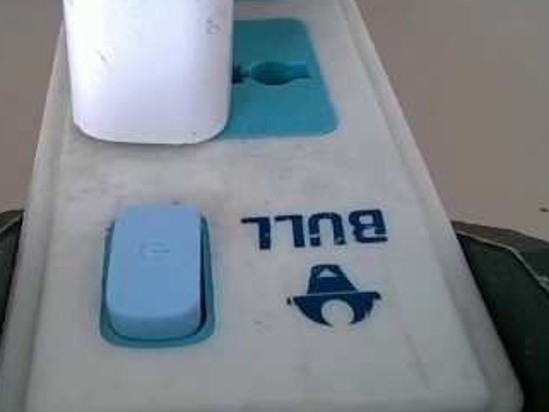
Q1. Give the depth of the power strip at (x=320, y=272) relative to the camera. Answer in cm. Digits only.
A1. 8.1

Q2. For the log: distance between the power strip at (x=320, y=272) and the spot at pixel (x=349, y=168) (cm)? Digits only.
A2. 1.9

Q3. Checking: how far is the spot at pixel (x=327, y=164) from the spot at pixel (x=103, y=55) (cm)? Digits only.
A3. 3.4

Q4. More than 6 cm between the camera and the spot at pixel (x=173, y=81)? Write 1 for yes and 0 for no.
A4. 1

Q5. Report the point-to-point distance between the spot at pixel (x=546, y=366) and the spot at pixel (x=173, y=81). Answer in cm. Digits only.
A5. 5.4

Q6. Say whether the spot at pixel (x=103, y=11) is located less than 20 cm from the camera that shot this. Write 1 for yes and 0 for no.
A6. 1

Q7. I want to know how far the spot at pixel (x=546, y=366) is from the camera. Answer in cm. Digits only.
A7. 7.2

Q8. The spot at pixel (x=327, y=164) — depth (cm)? Digits only.
A8. 9.4

